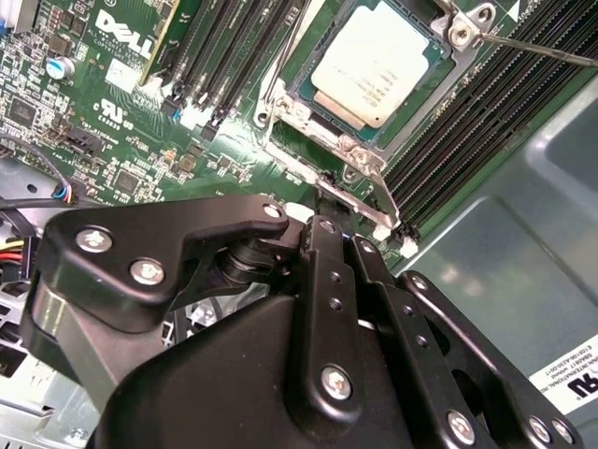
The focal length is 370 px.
The grey case wall near (533, 207) and the cpu cover near (420, 108) sit about 0.070 metres from each other.
A straight line from pixel (411, 323) to pixel (552, 161) would be 0.141 metres long.
The grey case wall near (533, 207) lies at roughly 0.170 metres from the camera.
Seen from the camera, of pixel (419, 49) and pixel (434, 149) the further one is pixel (434, 149).
The distance separating pixel (434, 149) and pixel (419, 49) is roughly 0.052 metres.
Measured point to point, pixel (555, 31) and pixel (249, 244) are 0.167 metres apart.
The depth at the cpu cover near (420, 108) is 0.181 metres.
From where the picture was taken, pixel (411, 323) is about 0.090 metres away.
